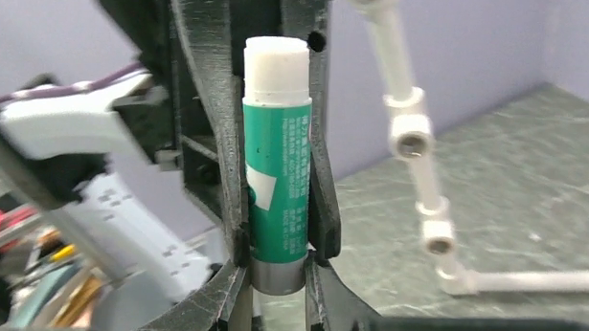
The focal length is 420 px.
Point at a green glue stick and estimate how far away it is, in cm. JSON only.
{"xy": [276, 102], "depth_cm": 11.0}
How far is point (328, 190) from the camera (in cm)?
12.6
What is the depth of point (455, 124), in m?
0.884
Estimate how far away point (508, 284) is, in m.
0.553
